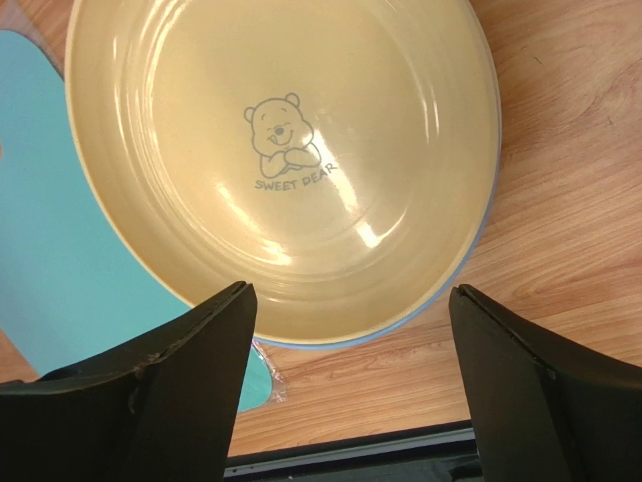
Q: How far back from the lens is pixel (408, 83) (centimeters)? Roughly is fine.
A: ~19 centimetres
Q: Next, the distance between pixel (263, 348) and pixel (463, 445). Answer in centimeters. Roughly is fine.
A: ~15 centimetres
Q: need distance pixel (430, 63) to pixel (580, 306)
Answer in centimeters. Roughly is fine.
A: ~14 centimetres
